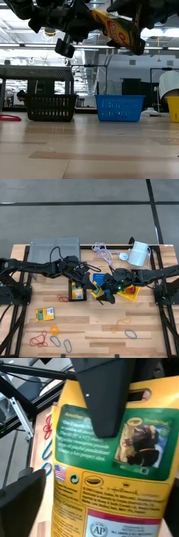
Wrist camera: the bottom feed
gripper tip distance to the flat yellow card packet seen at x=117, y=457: 4 centimeters.
